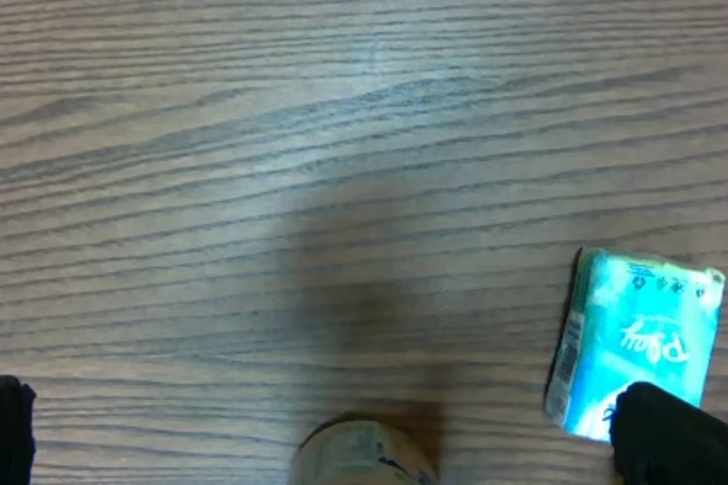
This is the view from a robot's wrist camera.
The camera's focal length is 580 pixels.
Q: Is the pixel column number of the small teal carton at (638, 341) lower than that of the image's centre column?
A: No.
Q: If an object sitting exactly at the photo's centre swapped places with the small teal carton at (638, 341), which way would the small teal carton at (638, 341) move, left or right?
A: Left.
